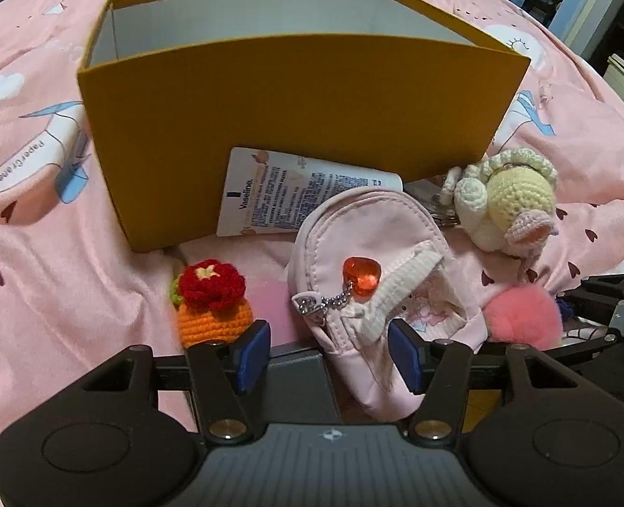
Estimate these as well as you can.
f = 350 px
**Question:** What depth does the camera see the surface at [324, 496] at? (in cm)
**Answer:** ~4.5 cm

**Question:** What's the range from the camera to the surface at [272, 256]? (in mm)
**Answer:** ~214 mm

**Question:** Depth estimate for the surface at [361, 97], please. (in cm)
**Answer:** ~17.6 cm

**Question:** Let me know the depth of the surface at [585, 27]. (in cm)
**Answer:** ~125.5 cm

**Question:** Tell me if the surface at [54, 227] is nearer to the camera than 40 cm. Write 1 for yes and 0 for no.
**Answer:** 1

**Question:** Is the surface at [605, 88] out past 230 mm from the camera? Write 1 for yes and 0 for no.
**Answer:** 1

